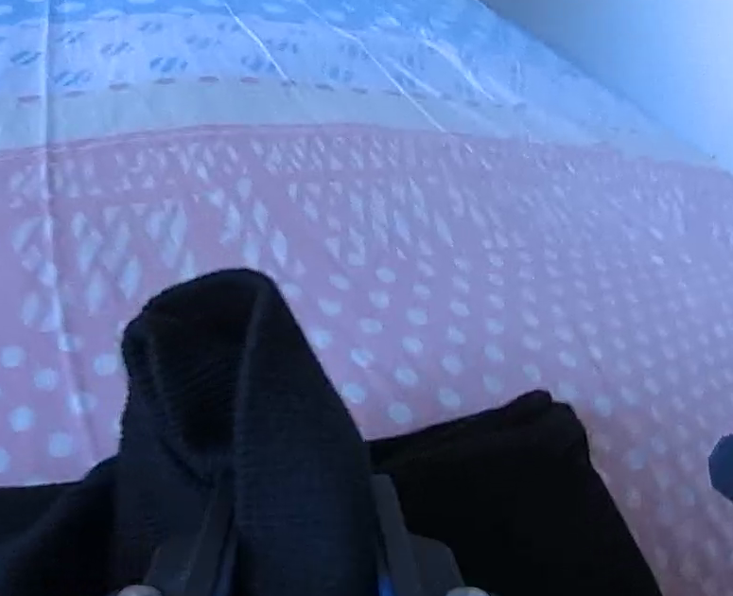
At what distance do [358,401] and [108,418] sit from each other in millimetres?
98

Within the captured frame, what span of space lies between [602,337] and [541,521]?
0.490 ft

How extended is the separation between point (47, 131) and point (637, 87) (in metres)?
1.586

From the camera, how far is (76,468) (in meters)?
0.178

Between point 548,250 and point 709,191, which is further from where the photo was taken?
point 709,191

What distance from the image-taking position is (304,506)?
0.298 ft

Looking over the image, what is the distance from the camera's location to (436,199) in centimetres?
36.6

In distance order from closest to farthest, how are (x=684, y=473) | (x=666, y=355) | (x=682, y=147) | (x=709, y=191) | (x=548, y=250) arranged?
1. (x=684, y=473)
2. (x=666, y=355)
3. (x=548, y=250)
4. (x=709, y=191)
5. (x=682, y=147)

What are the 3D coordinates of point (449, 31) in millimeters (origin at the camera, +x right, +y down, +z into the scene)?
(118, -358, 718)

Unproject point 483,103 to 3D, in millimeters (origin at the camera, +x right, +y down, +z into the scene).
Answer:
(117, -190, 538)

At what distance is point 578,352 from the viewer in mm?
289

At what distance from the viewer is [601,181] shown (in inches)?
19.06

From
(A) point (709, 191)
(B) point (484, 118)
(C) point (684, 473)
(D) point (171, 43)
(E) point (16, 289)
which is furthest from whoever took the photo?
(A) point (709, 191)

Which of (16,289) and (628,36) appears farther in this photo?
(628,36)

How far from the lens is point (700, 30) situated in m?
1.249

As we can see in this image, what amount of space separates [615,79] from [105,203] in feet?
5.335

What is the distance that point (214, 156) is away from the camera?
0.337m

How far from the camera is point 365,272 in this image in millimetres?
290

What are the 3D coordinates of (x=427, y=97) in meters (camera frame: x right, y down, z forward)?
(0.057, -0.181, 0.501)

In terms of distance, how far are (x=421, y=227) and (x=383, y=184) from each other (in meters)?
0.045

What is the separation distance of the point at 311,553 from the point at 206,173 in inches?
10.83

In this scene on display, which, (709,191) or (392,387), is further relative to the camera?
(709,191)

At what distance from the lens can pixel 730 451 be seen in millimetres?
143
